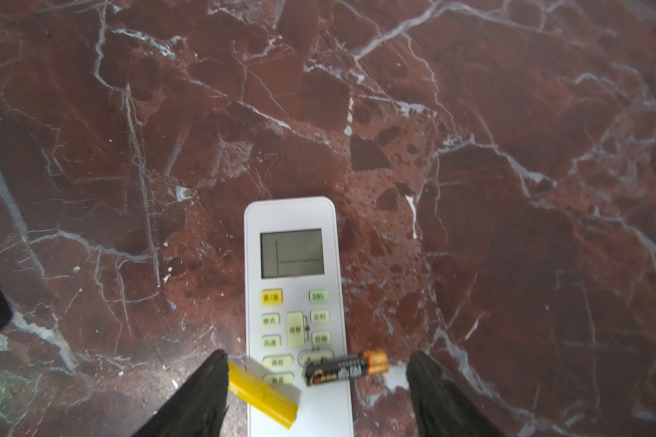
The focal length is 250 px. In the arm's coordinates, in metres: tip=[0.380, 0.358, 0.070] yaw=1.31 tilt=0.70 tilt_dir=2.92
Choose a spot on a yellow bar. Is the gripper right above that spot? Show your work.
Yellow bar: pixel (264, 393)
Spot straight below the gripper: (314, 338)
Offset right in the image ≈ -0.025 m
Offset up in the image ≈ -0.023 m
Image right, in the arm's axes = (cos(yaw), sin(yaw)) = (cos(1.31), sin(1.31)) = (0.258, 0.966)
Image up, in the arm's axes = (-sin(yaw), cos(yaw)) = (-0.966, 0.258)
Move = offset right × image right + offset up × image up = -0.025 × (0.258, 0.966) + (-0.023) × (-0.966, 0.258) = (0.016, -0.030) m
Goal = tip + move = (0.380, 0.358) + (0.016, -0.030) = (0.396, 0.328) m
Distance to move = √(0.016² + (-0.030)²) = 0.034 m
Lined up (within 0.02 m)? 0.034 ≥ 0.02, so no
